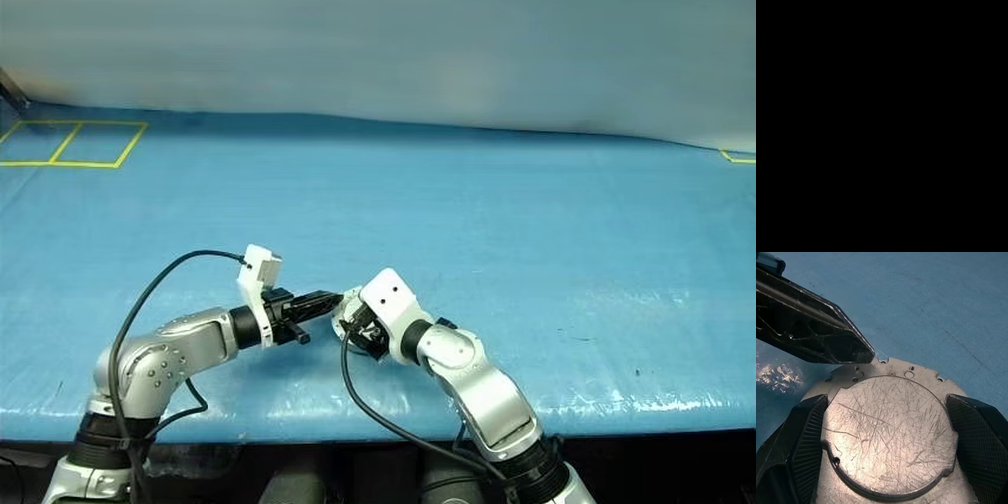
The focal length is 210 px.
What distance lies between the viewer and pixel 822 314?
8.9 cm

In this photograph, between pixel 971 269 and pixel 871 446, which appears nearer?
pixel 871 446

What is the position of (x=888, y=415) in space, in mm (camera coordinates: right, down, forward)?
(3, 17, 96)

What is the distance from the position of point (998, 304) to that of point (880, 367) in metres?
0.173

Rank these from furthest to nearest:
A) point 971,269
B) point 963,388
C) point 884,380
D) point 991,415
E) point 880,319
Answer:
point 971,269, point 880,319, point 963,388, point 884,380, point 991,415

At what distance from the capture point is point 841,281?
0.228 m

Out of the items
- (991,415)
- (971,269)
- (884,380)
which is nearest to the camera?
(991,415)

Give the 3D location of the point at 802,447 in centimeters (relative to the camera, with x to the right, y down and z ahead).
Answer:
(-2.6, 2.3, 6.6)

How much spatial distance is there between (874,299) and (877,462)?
173mm

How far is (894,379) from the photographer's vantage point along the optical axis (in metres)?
0.107

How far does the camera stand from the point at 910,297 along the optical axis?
0.713 ft

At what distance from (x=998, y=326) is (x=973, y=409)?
0.495 ft

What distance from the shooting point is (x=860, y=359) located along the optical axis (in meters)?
0.110

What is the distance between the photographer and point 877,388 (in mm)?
103

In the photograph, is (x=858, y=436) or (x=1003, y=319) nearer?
(x=858, y=436)

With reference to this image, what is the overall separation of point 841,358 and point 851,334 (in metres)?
0.015

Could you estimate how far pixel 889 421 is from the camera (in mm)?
94

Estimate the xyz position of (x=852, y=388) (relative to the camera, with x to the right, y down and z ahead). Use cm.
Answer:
(-1.4, 0.5, 10.2)

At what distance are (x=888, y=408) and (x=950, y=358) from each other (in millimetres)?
98

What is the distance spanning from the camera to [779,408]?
0.136 metres

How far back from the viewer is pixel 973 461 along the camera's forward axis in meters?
0.081

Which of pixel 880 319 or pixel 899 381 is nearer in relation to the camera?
pixel 899 381
